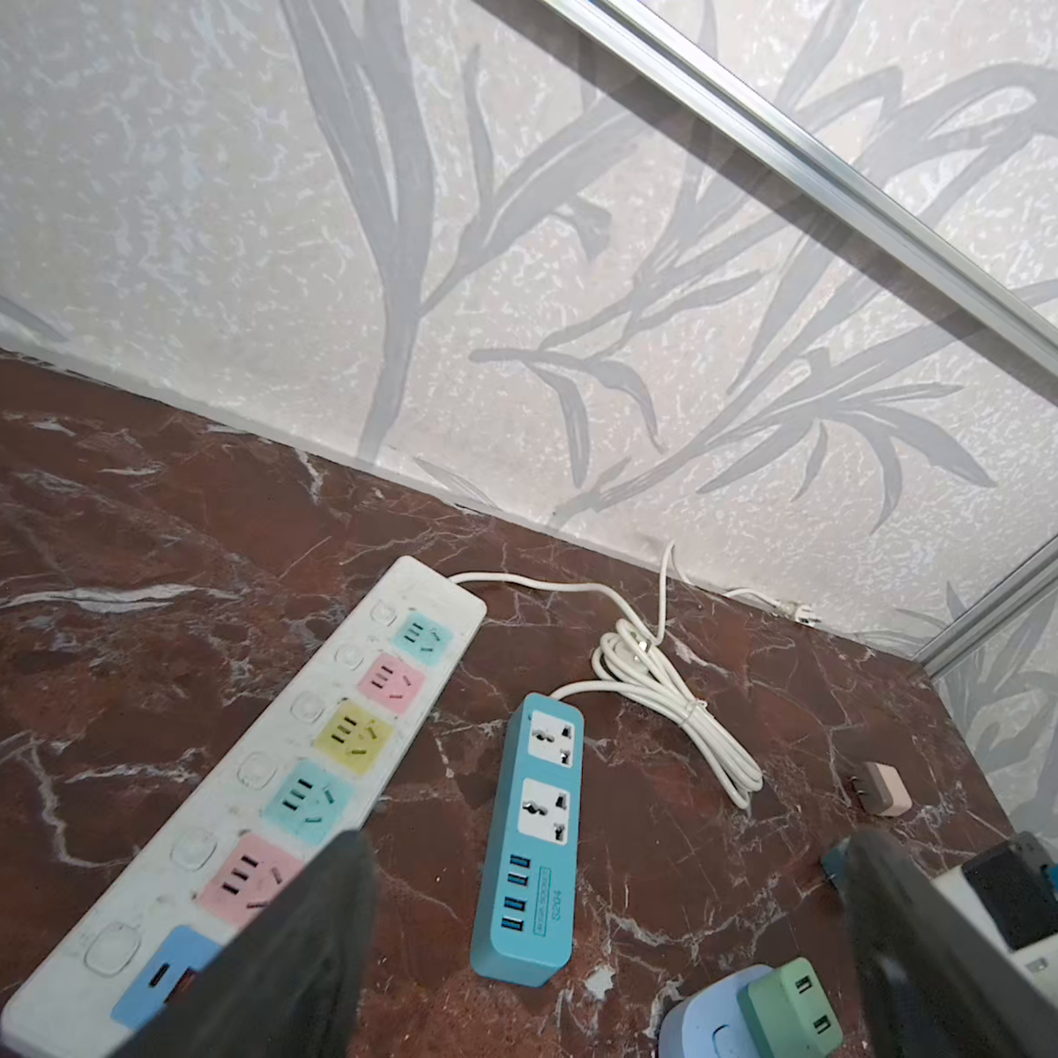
Q: Which direction, right or left, must x grow across the image so that the long white power strip @ (x=291, y=787) gets a smaller x than the blue power strip @ (x=526, y=905)? Return JSON.
A: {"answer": "right"}
Q: Which way should a wrist camera swing, right or left, to re-center its view from the long white power strip @ (x=291, y=787) to the blue power strip @ (x=526, y=905)? Return JSON.
A: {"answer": "right"}
